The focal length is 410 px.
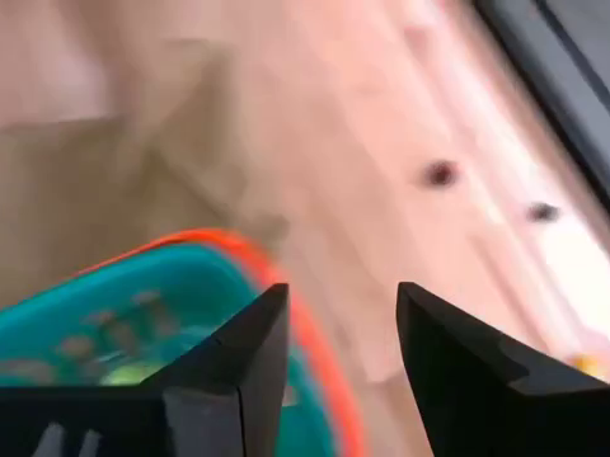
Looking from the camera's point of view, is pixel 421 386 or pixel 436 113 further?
pixel 436 113

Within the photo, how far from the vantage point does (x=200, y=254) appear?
0.705 feet

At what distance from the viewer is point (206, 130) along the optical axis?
11.76 inches

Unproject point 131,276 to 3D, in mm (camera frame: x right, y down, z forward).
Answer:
(-87, 24, 208)

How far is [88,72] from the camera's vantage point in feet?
1.10

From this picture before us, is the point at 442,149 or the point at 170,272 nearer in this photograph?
the point at 170,272

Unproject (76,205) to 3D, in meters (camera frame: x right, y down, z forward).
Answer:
(-0.164, -0.017, 0.297)

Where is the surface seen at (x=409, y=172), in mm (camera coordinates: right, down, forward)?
(92, -49, 360)

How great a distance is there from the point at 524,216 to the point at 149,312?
1.057 ft

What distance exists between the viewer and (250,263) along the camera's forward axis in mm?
226

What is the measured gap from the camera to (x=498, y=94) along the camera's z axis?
0.40 meters

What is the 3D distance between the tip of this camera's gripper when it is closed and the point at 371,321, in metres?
0.22

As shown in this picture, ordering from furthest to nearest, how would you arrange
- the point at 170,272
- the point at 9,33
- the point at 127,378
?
the point at 9,33, the point at 127,378, the point at 170,272

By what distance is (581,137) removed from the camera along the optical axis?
1.325 feet

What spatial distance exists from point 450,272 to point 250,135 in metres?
0.19

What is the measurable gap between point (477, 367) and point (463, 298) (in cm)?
29.0

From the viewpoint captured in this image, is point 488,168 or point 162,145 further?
point 488,168

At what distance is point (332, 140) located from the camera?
14.01 inches

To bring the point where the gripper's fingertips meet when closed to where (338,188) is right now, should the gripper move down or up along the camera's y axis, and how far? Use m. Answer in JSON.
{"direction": "up", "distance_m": 0.052}

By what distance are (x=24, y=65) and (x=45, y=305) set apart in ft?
0.80

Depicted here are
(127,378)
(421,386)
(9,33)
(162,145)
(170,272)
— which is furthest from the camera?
(9,33)

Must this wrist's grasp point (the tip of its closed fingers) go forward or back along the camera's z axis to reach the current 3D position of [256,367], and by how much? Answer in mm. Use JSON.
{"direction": "back", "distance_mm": 43}

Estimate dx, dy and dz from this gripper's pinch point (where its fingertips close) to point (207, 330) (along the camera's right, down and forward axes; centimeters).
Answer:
(-8.0, 5.3, 18.0)

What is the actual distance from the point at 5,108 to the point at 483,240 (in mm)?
399

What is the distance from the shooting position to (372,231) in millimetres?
337

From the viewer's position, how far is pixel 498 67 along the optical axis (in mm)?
414

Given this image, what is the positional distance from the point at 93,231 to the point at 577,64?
0.50m
